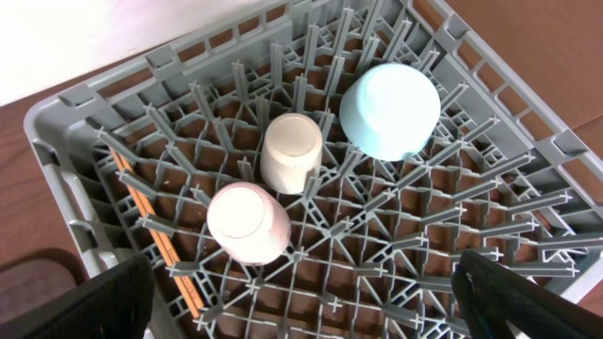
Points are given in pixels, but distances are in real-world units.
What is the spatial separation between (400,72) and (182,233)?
314 millimetres

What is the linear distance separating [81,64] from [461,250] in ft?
1.817

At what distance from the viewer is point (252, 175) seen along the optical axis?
34.3cm

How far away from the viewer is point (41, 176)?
0.382 meters

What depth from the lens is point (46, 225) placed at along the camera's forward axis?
0.364 metres

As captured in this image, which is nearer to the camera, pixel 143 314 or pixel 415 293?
pixel 143 314

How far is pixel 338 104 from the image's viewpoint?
1.381 feet

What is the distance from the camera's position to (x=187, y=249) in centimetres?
35.9

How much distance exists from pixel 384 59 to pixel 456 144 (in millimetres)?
155

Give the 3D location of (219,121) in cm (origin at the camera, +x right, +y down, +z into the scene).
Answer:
(-8.7, -5.1, 33.5)

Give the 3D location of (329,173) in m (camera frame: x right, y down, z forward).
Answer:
(0.038, 0.007, 0.388)

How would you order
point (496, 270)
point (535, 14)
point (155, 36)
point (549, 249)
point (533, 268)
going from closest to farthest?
point (496, 270) < point (533, 268) < point (549, 249) < point (155, 36) < point (535, 14)

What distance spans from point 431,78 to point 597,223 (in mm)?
262

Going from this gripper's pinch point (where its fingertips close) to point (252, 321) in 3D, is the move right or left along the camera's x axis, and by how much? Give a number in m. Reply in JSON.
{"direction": "left", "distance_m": 0.051}

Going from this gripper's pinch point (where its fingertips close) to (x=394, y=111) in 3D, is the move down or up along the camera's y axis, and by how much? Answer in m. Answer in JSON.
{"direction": "up", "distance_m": 0.096}

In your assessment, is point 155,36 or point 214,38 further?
point 155,36

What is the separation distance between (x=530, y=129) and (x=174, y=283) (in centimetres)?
46.6

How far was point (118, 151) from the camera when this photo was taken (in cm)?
34.5

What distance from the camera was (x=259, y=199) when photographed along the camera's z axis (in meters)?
0.258

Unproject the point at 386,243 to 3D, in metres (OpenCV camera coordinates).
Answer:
(0.105, 0.090, 0.365)

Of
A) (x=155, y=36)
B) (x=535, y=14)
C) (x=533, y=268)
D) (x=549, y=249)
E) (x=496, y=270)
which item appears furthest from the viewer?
(x=535, y=14)

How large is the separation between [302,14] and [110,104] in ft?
0.877

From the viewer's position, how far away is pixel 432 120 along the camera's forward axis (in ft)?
1.102

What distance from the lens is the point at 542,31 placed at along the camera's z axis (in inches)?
19.65

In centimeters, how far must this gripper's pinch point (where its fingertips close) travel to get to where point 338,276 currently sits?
28.9

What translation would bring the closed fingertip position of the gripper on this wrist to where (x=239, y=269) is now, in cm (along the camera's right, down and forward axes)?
(-6.8, 8.3, 25.8)
